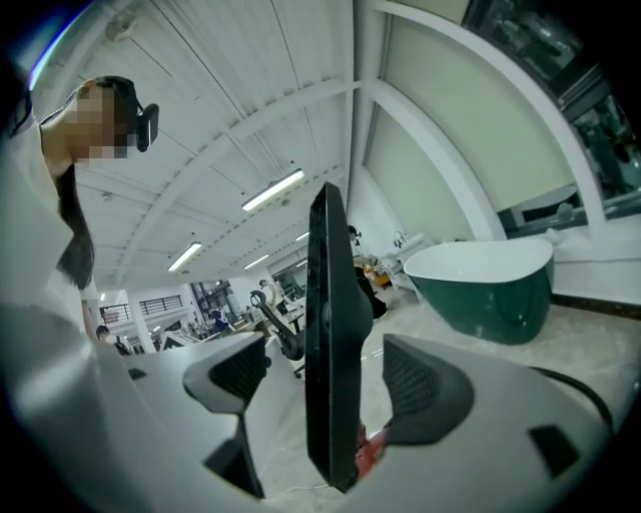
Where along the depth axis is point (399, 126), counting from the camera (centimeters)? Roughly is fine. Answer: 134 centimeters from the camera.
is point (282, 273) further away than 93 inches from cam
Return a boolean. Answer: true
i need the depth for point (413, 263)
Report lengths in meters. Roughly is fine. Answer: I'd estimate 1.41 meters.
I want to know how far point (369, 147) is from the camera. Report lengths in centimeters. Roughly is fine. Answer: Depth: 219 centimeters.
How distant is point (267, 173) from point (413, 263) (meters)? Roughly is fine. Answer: Close to 2.51 meters.
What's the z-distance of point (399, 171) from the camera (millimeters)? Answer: It's 1855 millimeters away.
